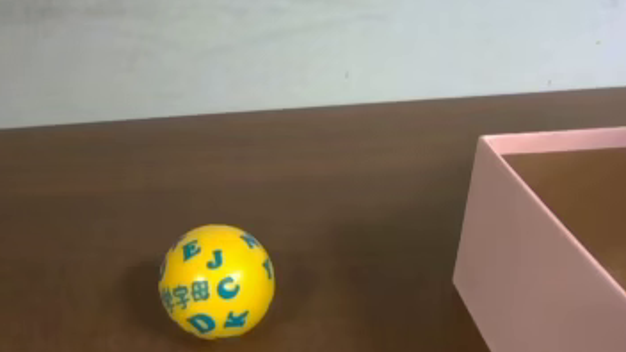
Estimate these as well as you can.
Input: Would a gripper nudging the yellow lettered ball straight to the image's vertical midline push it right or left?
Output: right
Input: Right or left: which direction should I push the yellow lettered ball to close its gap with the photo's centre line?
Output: right
